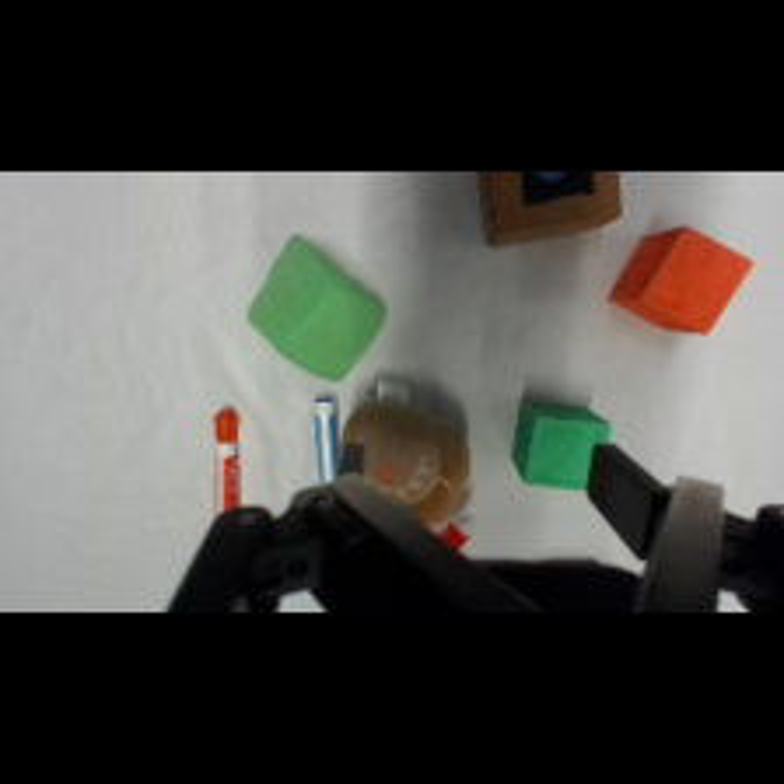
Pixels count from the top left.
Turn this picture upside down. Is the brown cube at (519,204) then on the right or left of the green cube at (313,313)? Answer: left
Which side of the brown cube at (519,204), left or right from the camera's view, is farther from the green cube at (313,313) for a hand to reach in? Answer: right
